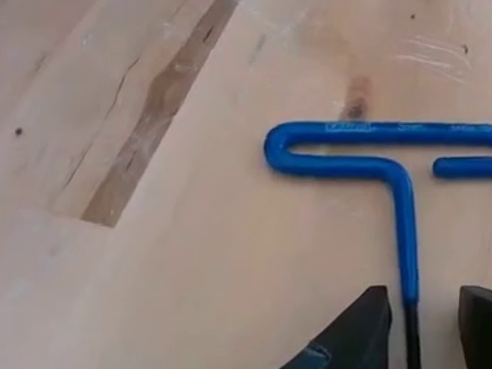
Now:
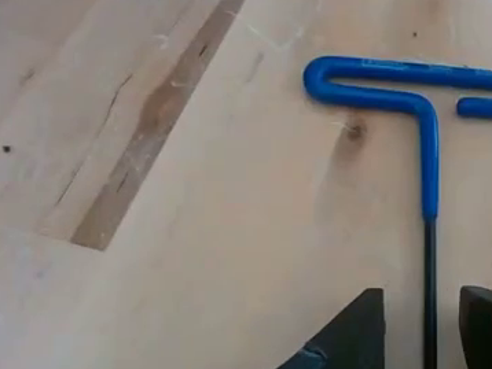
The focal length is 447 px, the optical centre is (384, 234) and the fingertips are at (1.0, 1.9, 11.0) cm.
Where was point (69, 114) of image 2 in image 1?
[78, 98]
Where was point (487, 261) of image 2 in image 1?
[487, 230]
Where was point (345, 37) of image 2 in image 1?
[345, 21]
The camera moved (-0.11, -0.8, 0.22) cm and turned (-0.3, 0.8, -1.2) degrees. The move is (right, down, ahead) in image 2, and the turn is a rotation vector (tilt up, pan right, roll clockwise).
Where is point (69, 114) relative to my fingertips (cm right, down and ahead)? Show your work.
Same point in image 1: (78, 98)
Lens distortion: small
Corrected for the turn = (78, 98) rotated by (0.3, -0.8, 1.2) degrees = (71, 88)
Parallax in y = 88 − 114 = -26 px
Pixels from centre = 88 − 234 = -146 px
Depth = (focal length × move down − pixels from centre × move ahead) / parallax = (447 × (-0.8) − (-146) × 0.22) / (-26) = (-357.6 − (-32.12)) / (-26) = -325.48 / (-26) = 12.5 cm
Right of the camera = (x − centre x) × depth / focal length = (69 − 384) × 12.5 / 447 = -8.8 cm
Down from the camera = (y − centre y) × depth / focal length = (114 − 234) × 12.5 / 447 = -3.4 cm
Offset = (right, down, depth) − fingertips = (-8.8, -3.4, 12.5) − (1.0, 1.9, 11.0) = (-9.8, -5.3, 1.5) cm
Would the fingertips close on that exact spot? no
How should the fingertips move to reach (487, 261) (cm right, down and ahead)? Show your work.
Same point in image 1: (487, 230)
Lens distortion: small
Corrected for the turn = (487, 230) rotated by (0.3, -0.8, 1.2) degrees = (481, 230)
Parallax in y = 230 − 261 = -31 px
Pixels from centre = 230 − 234 = -4 px
Depth = (focal length × move down − pixels from centre × move ahead) / parallax = (447 × (-0.8) − (-4) × 0.22) / (-31) = (-357.6 − (-0.88)) / (-31) = -356.72 / (-31) = 11.5 cm
Right of the camera = (x − centre x) × depth / focal length = (487 − 384) × 11.5 / 447 = 2.6 cm
Down from the camera = (y − centre y) × depth / focal length = (261 − 234) × 11.5 / 447 = 0.7 cm
Offset = (right, down, depth) − fingertips = (2.6, 0.7, 11.5) − (1.0, 1.9, 11.0) = (1.6, -1.2, 0.5) cm
Would the fingertips close on that exact spot? maybe
